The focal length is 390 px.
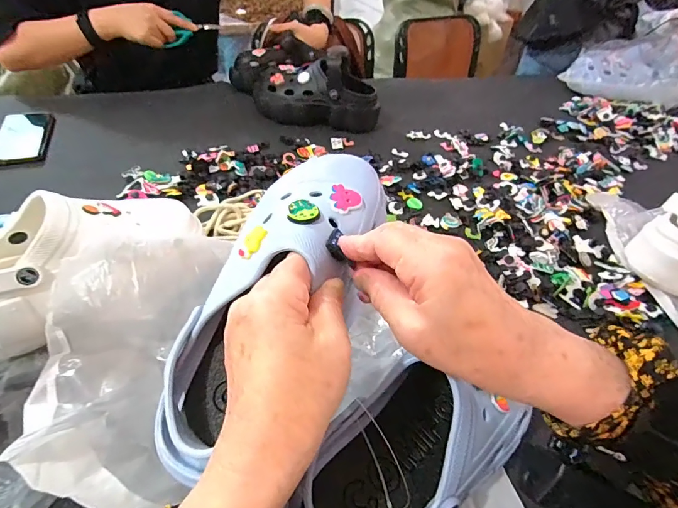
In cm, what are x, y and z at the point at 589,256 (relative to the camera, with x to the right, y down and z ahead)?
(35.2, 0.4, 55.0)

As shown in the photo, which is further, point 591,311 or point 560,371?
point 591,311

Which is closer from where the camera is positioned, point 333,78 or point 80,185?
point 80,185

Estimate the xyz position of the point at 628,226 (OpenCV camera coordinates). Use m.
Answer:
(0.426, -0.040, 0.576)

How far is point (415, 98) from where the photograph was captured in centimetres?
87.2

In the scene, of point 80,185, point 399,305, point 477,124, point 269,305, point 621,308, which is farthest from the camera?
point 477,124

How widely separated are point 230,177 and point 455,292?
0.487m

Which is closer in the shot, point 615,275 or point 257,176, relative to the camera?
point 615,275

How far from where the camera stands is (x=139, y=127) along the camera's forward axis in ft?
2.337

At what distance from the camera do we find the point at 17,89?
101.3 centimetres

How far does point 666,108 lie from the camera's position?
3.242ft

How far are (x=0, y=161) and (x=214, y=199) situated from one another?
314 mm

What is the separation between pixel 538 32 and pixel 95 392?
1.474 meters

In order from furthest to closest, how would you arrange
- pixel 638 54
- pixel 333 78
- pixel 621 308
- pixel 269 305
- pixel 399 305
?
pixel 638 54 > pixel 333 78 > pixel 621 308 > pixel 399 305 > pixel 269 305

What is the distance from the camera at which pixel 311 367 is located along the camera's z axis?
18.1 centimetres

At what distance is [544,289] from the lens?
0.487m

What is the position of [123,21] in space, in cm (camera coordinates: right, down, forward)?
(-41.4, -44.8, 76.1)

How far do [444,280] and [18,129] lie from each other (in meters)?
0.790

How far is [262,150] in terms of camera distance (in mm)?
682

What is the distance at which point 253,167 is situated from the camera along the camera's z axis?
63.2cm

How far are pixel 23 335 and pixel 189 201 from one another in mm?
267

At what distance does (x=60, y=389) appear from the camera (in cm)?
31.0

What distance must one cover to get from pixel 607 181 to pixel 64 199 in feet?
2.689
